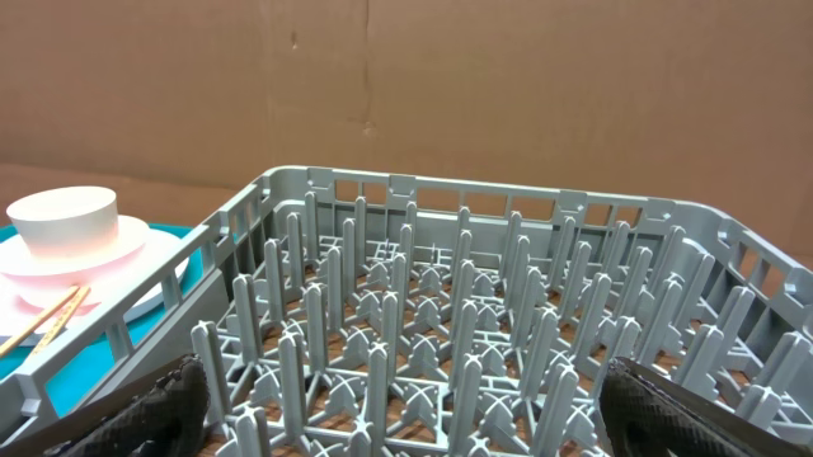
<question>My fingers vs the white cup: how far apart, left to right?</question>
<answer>The arm's lateral step to align the jaws with the white cup is 288 millimetres to the left.</answer>
<question>What's the left-right separation from the fingertips to the grey dish rack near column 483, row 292?</question>
<answer>Laterally, the grey dish rack lies away from the gripper tips by 85 millimetres to the right.</answer>
<question>Compute the distance along the gripper's forward axis from the finger tips to the white cup.</question>
<answer>To be level with the white cup, the gripper must still advance 243 millimetres.</answer>
<question>Robot self-check: advance 100 millimetres in gripper direction; still short of the grey dish rack? (yes/no)</question>
<answer>Yes.</answer>
